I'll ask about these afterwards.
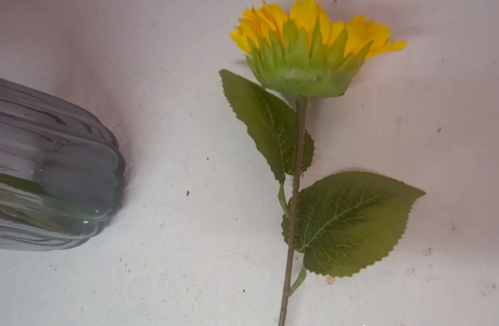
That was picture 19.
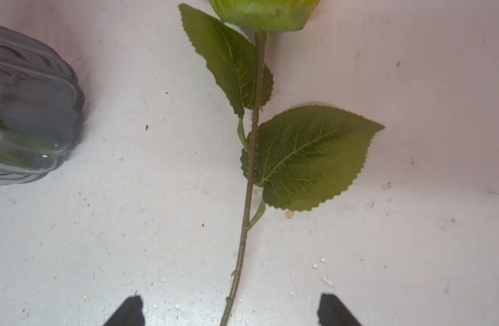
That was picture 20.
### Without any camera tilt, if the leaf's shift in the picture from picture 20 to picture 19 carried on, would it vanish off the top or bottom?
bottom

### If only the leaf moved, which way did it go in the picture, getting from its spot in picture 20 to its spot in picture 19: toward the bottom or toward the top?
toward the bottom

